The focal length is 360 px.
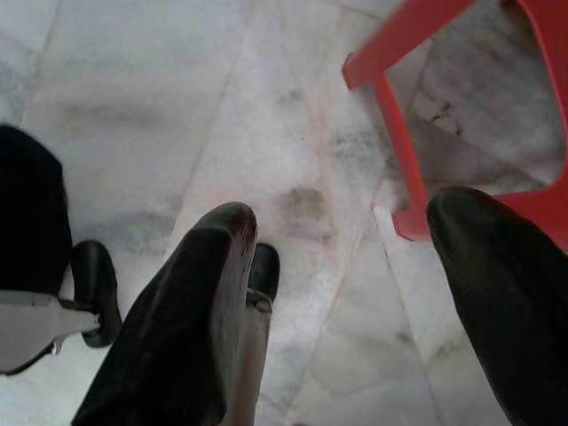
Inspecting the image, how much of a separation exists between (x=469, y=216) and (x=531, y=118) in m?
0.667

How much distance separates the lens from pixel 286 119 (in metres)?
0.603

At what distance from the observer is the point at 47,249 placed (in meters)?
0.594

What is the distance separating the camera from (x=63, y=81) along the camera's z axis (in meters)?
0.598

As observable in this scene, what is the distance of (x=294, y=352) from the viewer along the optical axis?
24.99 inches

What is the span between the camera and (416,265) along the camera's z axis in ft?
2.042

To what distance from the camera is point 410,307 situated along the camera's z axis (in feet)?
2.053

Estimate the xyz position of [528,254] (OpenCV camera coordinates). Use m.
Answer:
(0.045, 0.008, 0.065)

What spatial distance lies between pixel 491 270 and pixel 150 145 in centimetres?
61.0

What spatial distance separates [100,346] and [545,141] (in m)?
0.838

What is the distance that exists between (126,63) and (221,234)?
2.060 ft

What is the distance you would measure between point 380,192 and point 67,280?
1.865ft

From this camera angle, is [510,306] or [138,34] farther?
[138,34]

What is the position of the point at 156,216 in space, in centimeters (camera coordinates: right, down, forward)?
(-21.8, 1.3, 61.4)

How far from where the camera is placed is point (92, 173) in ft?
2.002

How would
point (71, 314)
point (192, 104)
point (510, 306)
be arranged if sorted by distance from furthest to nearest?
1. point (192, 104)
2. point (71, 314)
3. point (510, 306)

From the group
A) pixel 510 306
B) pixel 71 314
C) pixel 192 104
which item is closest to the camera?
pixel 510 306

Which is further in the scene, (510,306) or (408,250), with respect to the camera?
(408,250)

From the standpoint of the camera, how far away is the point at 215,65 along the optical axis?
1.947ft

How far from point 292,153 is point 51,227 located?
1.406ft

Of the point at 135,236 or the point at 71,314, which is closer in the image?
the point at 71,314

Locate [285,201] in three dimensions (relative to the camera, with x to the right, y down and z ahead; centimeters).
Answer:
(0.4, -1.3, 61.9)

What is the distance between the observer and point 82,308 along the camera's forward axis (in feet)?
1.696
